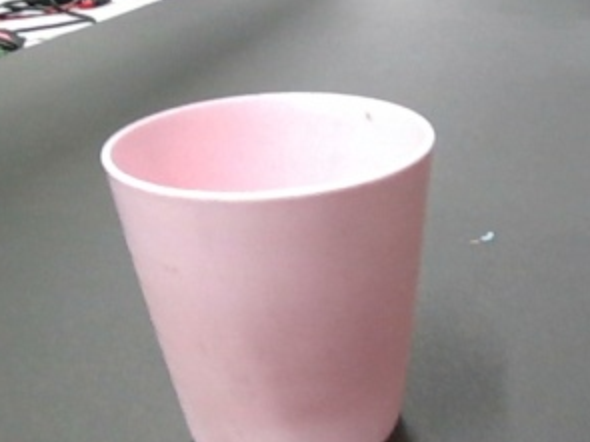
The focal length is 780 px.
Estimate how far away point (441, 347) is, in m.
0.248
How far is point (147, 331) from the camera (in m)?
0.257
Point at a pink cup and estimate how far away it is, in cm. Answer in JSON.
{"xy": [271, 209], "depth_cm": 15.0}
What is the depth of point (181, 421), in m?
0.216
